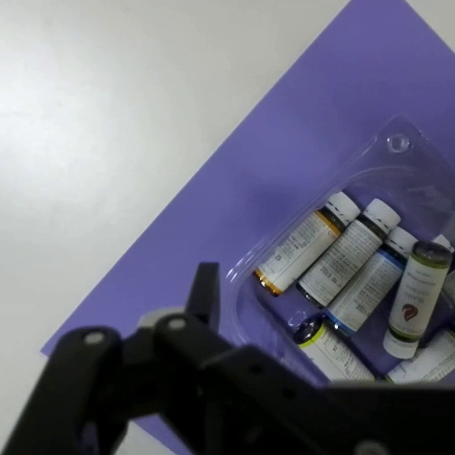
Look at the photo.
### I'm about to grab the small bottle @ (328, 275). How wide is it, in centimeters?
2 cm

